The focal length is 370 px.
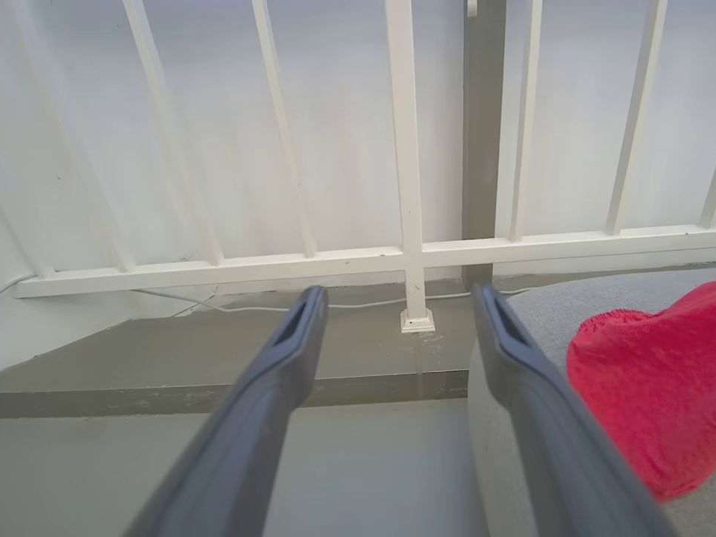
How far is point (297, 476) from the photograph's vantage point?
610 mm

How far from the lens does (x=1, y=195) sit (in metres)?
0.739

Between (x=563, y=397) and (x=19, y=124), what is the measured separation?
3.390ft

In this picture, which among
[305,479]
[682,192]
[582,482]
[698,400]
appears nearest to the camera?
[582,482]

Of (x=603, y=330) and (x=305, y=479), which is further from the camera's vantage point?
(x=305, y=479)

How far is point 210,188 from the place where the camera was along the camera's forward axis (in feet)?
3.125

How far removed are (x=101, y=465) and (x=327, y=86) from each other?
0.878 meters

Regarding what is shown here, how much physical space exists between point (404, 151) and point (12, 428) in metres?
0.991

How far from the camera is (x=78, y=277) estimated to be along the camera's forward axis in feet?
2.631

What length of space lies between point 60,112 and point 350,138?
0.549 meters

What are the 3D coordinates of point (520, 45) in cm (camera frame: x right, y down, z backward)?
(32.1, -44.3, -68.9)

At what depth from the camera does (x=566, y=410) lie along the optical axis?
2.59 inches

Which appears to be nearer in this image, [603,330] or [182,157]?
[603,330]

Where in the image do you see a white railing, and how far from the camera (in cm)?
(416,258), 71.7 cm

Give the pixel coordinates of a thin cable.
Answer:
[256,309]

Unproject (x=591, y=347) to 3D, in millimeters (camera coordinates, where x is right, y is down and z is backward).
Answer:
(183, 62, -270)

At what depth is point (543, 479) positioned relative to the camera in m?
0.062

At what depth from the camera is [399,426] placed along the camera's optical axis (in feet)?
2.180

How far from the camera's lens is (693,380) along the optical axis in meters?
0.204
